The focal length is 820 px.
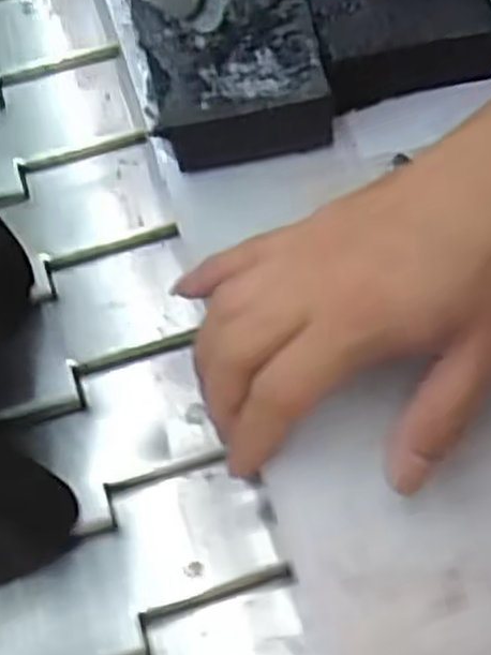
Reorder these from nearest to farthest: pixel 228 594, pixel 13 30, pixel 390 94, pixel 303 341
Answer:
pixel 303 341 → pixel 228 594 → pixel 390 94 → pixel 13 30

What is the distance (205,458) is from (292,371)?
0.368 feet

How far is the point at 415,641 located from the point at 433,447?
0.076m

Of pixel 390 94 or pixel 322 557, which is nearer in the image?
pixel 322 557

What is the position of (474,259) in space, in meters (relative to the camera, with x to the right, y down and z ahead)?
(0.080, -0.023, 0.280)

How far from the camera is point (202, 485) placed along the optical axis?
1.261 feet

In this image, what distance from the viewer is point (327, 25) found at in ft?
1.274

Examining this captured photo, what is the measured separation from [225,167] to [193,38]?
0.059 metres

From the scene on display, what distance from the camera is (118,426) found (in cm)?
40.6

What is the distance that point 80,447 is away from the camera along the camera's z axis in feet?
1.317

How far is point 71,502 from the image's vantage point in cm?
38.7

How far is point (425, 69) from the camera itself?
397mm

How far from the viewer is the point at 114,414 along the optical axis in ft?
1.345

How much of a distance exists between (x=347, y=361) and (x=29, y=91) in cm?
29.2

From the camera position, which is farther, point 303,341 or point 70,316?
point 70,316

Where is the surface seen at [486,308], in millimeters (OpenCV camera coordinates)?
(85, -7, 284)

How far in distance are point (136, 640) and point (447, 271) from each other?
0.214m

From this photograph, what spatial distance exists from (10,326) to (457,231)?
0.772 ft

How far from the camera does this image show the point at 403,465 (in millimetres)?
301

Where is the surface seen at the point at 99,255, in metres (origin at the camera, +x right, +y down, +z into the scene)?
(-0.076, -0.037, 0.446)

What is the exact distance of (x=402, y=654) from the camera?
29.8 cm

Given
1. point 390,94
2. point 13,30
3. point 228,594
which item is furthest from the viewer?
point 13,30

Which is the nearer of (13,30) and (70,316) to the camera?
(70,316)
